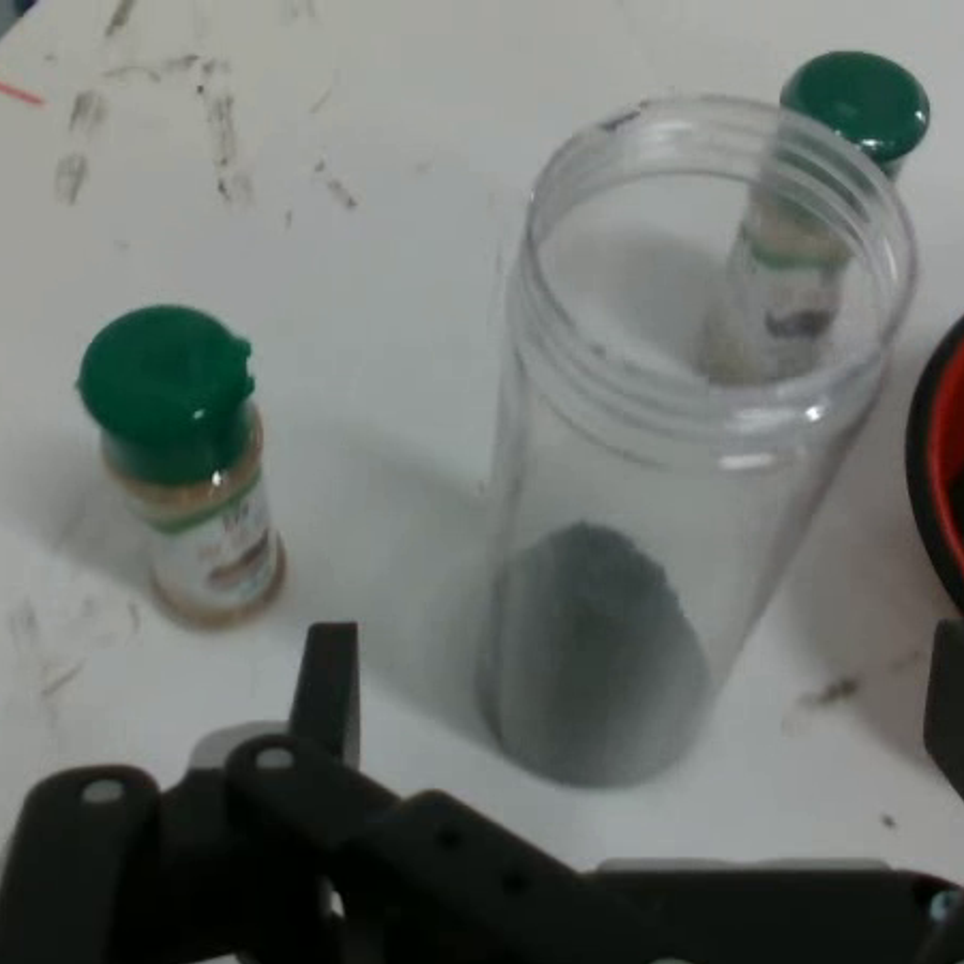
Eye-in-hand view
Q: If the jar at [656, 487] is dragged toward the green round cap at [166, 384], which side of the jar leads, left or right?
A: left
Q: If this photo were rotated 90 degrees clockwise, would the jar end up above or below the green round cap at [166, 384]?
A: below
